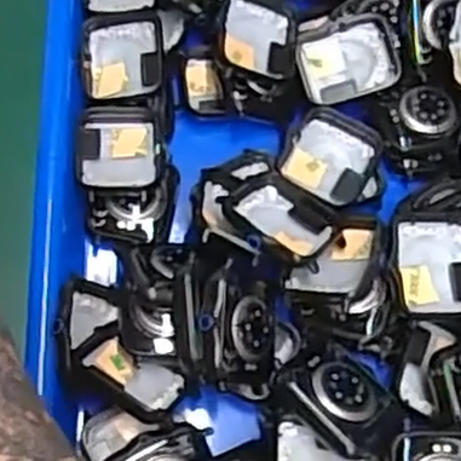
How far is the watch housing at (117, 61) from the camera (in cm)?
37.1
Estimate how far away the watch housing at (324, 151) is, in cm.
35.4
